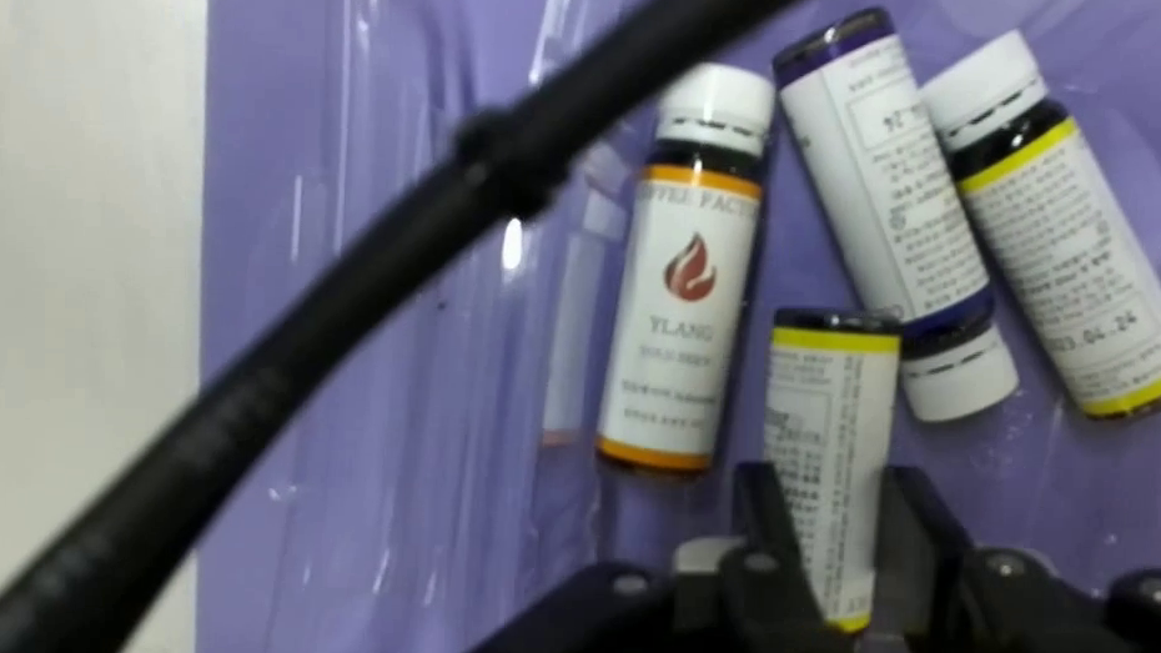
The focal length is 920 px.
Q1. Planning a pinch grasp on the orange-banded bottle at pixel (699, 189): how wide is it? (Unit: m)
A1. About 0.023 m.

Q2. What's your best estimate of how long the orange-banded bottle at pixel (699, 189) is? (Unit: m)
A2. around 0.077 m

